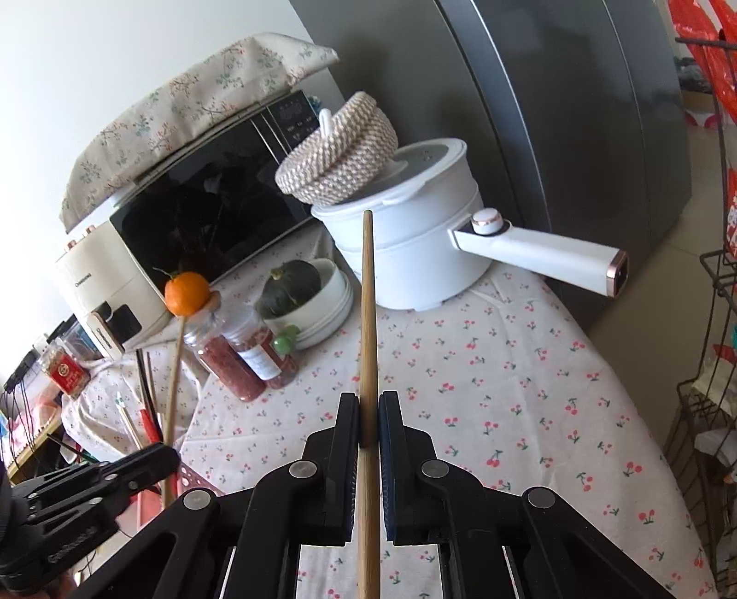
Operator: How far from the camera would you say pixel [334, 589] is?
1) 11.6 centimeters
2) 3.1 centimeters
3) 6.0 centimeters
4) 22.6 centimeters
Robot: 4
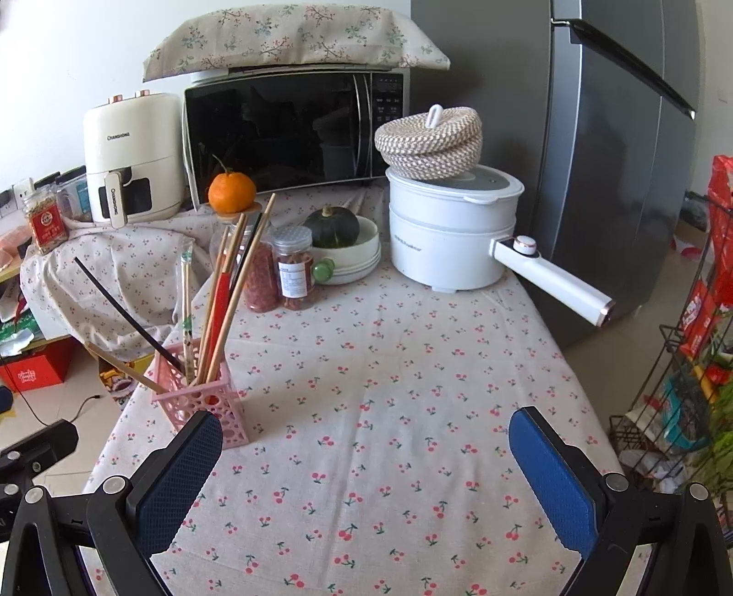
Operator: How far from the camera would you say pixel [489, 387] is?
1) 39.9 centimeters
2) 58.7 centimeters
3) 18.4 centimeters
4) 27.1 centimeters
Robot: 1
